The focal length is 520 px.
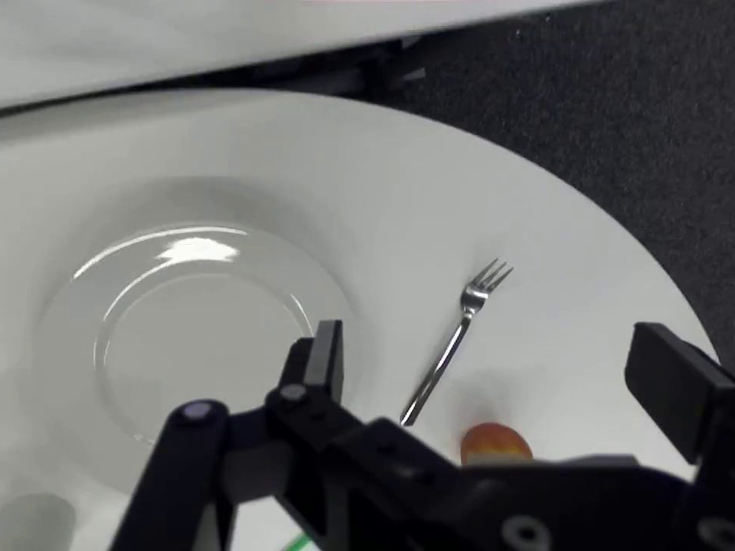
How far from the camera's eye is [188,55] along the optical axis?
37.5cm

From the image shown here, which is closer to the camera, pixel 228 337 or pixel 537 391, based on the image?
pixel 228 337

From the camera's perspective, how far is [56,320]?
0.405 metres

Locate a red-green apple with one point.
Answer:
(494, 440)

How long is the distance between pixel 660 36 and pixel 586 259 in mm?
1079

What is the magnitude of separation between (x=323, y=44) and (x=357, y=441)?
14.30 inches

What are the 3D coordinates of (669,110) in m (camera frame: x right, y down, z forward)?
(0.773, -0.422, 1.323)

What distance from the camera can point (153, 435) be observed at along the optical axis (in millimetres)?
454

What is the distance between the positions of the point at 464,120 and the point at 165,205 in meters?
0.943

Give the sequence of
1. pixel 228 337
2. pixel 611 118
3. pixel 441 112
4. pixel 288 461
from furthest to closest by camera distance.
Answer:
pixel 611 118
pixel 441 112
pixel 228 337
pixel 288 461

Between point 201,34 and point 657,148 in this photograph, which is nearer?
point 201,34

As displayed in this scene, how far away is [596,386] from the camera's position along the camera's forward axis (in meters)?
0.552

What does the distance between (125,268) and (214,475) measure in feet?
1.180

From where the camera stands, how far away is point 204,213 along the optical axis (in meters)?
0.433

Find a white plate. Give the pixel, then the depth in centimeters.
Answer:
(193,337), 44.3 centimeters

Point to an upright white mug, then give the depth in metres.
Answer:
[28,524], 0.418 metres

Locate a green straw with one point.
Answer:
[297,541]

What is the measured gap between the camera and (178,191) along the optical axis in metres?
0.425

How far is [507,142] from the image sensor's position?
1.259 metres

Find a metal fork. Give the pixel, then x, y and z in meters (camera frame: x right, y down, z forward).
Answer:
(444, 360), at (0.073, 0.081, 0.498)

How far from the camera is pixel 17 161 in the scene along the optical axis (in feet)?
1.306

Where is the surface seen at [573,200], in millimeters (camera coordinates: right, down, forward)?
(196, -72, 495)
